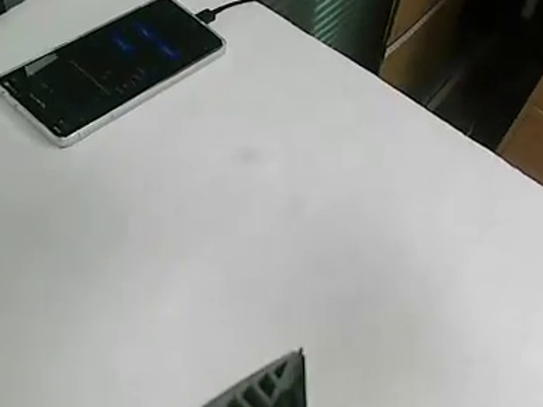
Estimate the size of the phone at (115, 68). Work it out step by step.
True size ~ 13.8 cm
Opposite edges: (25, 114), (205, 24)
Size in the image = sqrt((205 - 25)**2 + (114 - 24)**2) = 201 px
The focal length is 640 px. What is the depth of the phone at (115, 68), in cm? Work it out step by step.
Depth = focal length * true size / size in the image = 640 * 13.8 / 201 = 43.9 cm
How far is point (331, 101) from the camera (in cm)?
46.3
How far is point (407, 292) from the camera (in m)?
0.419
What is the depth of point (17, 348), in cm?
34.9
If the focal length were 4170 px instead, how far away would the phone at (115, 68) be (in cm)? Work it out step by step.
Depth = focal length * true size / size in the image = 4170 * 13.8 / 201 = 286.3 cm
